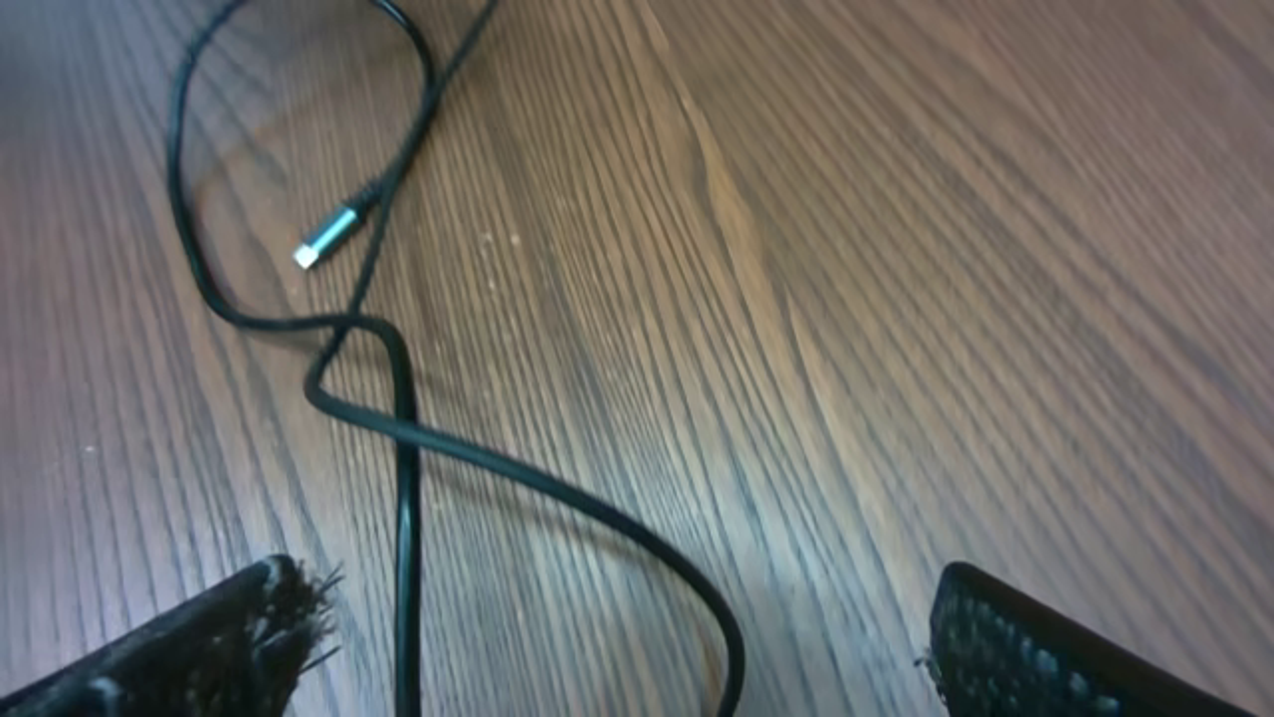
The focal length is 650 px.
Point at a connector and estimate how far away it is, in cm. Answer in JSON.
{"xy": [343, 222], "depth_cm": 24.0}
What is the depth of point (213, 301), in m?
0.235
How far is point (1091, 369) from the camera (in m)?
0.208
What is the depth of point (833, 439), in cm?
20.5
